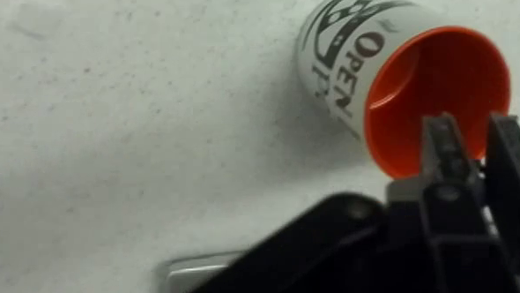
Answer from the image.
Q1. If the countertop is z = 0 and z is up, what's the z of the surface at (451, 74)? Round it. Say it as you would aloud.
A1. Two inches

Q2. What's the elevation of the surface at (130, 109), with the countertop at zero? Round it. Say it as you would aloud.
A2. Zero inches

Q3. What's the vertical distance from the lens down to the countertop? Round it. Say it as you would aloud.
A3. Thirteen inches

